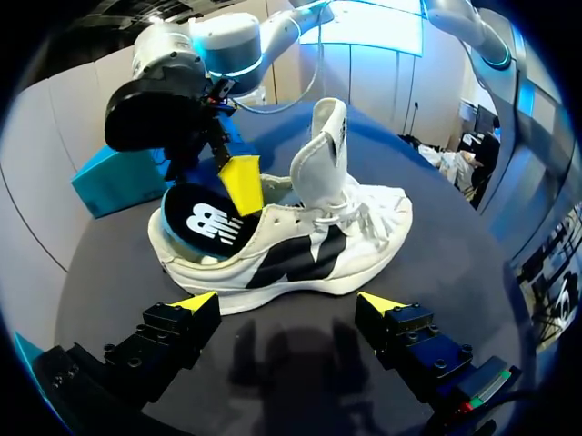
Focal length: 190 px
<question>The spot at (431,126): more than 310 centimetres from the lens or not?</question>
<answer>No.</answer>
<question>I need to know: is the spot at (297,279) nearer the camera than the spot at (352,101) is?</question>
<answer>Yes.</answer>
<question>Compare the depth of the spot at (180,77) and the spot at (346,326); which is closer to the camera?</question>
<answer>The spot at (180,77).</answer>
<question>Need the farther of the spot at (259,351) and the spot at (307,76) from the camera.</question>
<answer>The spot at (307,76).</answer>
